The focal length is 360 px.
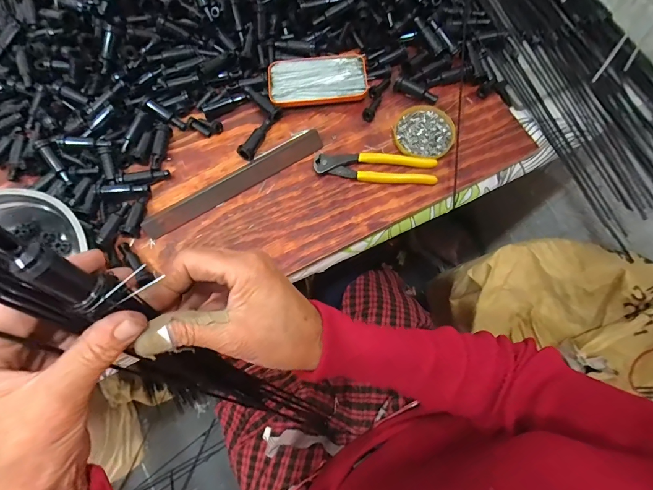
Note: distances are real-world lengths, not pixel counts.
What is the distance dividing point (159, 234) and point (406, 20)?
488 millimetres

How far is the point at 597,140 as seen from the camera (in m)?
0.517

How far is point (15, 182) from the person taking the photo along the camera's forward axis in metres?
0.518

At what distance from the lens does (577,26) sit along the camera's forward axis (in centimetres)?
56.2

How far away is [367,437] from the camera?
19.70 inches

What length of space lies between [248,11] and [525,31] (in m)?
0.442

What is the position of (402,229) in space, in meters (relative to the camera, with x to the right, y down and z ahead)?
(0.108, -0.022, 0.504)

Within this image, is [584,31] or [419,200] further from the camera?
[584,31]

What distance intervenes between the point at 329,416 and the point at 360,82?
1.664 ft

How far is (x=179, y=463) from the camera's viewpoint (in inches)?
41.78

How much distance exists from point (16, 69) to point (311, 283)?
26.22 inches

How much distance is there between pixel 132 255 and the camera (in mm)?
460

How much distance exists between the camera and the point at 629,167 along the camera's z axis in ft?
1.670

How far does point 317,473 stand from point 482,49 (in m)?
0.674

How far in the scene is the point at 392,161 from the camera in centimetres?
49.4

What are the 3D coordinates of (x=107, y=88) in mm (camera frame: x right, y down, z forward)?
(-319, -228, 521)

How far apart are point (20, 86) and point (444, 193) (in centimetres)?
62.9

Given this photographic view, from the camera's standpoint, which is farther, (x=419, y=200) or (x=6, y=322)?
(x=419, y=200)

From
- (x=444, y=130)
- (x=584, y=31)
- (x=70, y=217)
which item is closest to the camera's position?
(x=70, y=217)

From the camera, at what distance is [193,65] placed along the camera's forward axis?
52.9 centimetres

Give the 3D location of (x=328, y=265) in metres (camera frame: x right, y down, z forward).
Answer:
(0.003, 0.028, 0.498)

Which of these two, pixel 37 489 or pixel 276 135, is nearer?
pixel 37 489

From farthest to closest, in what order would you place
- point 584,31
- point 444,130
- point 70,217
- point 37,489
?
point 584,31 → point 444,130 → point 70,217 → point 37,489
